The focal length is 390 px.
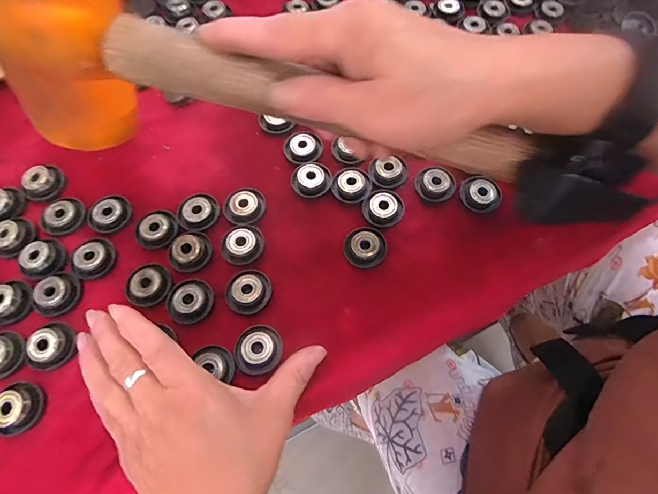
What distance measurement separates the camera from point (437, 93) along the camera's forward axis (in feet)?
0.524

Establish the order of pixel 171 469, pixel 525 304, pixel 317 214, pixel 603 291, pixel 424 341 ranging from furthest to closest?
pixel 525 304 → pixel 603 291 → pixel 317 214 → pixel 424 341 → pixel 171 469

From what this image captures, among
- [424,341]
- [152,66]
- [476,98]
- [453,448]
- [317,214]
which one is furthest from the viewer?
[453,448]

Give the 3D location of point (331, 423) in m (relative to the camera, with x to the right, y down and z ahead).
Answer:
(0.007, 0.328, 0.734)

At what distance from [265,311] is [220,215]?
0.090m

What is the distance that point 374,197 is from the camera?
0.314m

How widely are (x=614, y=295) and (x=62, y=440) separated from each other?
0.531m

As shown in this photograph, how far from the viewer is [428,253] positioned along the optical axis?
11.89 inches

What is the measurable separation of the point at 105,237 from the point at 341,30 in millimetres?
257

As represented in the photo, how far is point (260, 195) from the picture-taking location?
0.331 metres

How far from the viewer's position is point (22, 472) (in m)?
0.270

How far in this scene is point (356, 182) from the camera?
1.053ft

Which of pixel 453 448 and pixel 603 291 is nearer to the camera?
pixel 453 448

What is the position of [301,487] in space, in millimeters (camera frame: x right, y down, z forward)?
(-59, 543, 897)

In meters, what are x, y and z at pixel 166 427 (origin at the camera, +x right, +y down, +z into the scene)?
(-0.091, 0.102, 0.232)

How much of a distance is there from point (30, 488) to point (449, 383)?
34.0cm

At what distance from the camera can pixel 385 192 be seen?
31.7 centimetres

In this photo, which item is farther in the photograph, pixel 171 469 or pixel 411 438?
pixel 411 438

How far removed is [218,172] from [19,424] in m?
0.221

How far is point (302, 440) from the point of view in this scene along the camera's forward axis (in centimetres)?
93.6

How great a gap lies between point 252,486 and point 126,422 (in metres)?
0.085

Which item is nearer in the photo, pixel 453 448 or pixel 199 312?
pixel 199 312

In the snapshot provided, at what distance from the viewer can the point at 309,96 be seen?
0.186 metres
